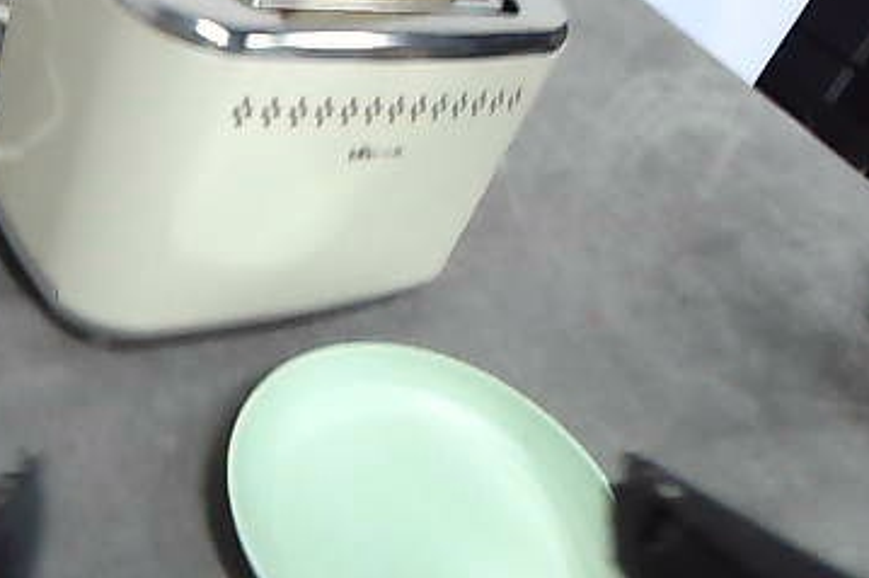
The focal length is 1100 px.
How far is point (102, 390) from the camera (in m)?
0.500
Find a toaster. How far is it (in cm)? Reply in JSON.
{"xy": [214, 151], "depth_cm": 44.4}
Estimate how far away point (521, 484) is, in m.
0.535
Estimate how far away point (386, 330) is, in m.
0.605
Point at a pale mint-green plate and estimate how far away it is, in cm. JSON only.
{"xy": [419, 513], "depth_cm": 49.9}
